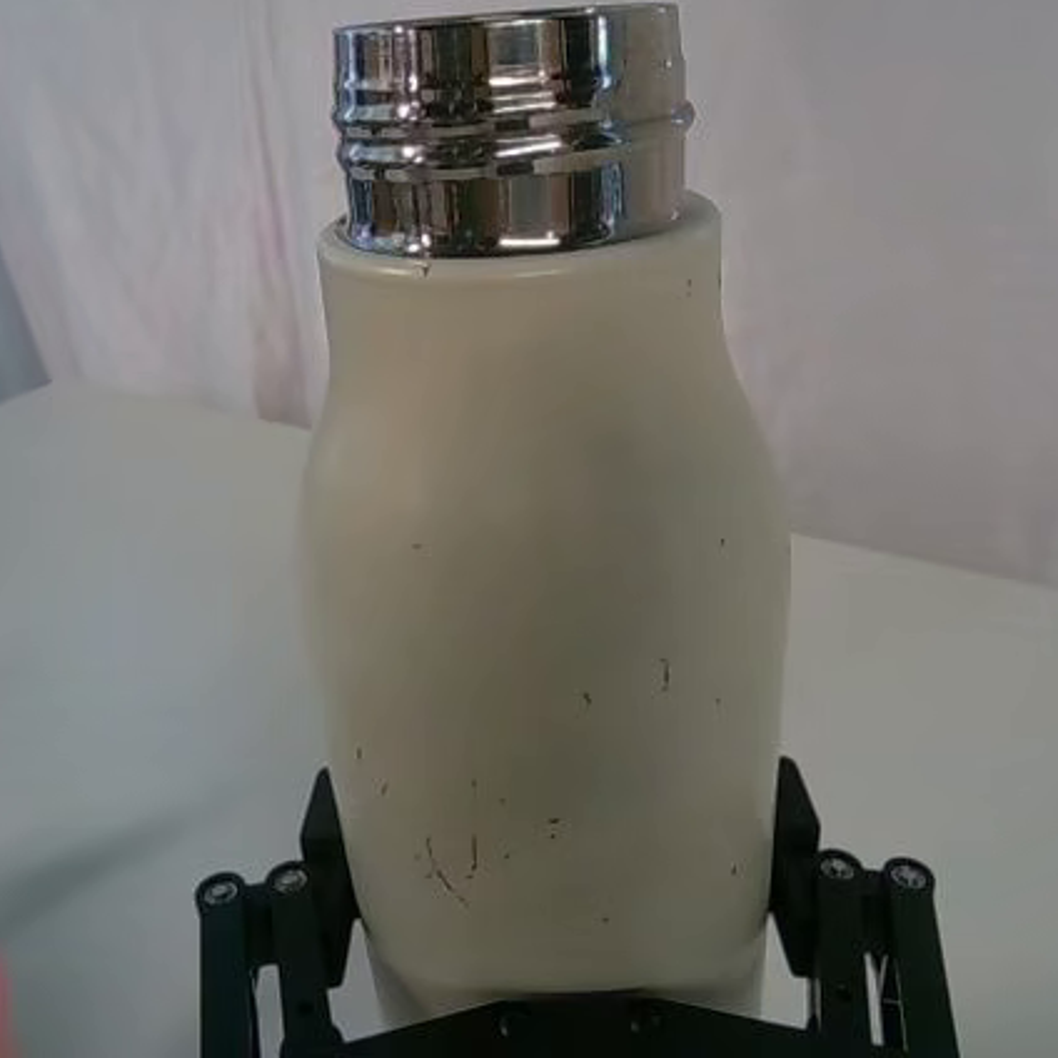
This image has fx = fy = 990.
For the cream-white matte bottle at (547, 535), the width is 6.1 cm.
